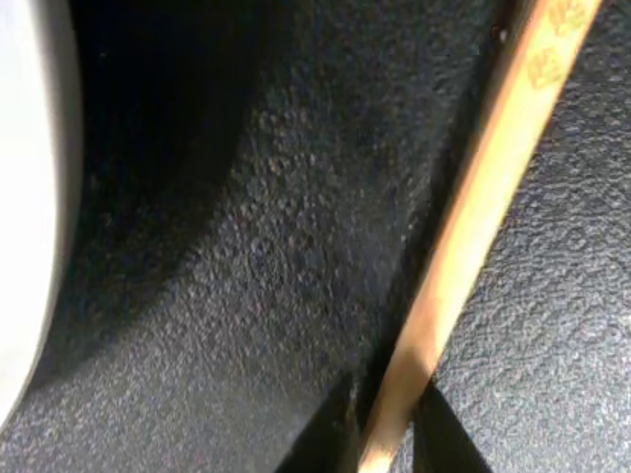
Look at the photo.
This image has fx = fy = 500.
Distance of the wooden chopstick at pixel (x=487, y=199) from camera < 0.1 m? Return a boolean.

true

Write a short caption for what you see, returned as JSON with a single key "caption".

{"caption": "A slender tan stick on a dark textured surface beside a white curved object"}

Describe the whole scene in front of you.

A pale, wood-coloured stick lies diagonally across a black, pebbled surface. A white object with a curved edge is partly visible on the left, casting a shadow, and dark gripper tips show at the bottom.

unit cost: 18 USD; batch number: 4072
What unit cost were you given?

The unit cost given is 18 USD.

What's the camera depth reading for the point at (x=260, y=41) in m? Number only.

0.075

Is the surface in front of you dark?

Yes, the surface is dark.

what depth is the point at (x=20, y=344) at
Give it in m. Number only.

0.095

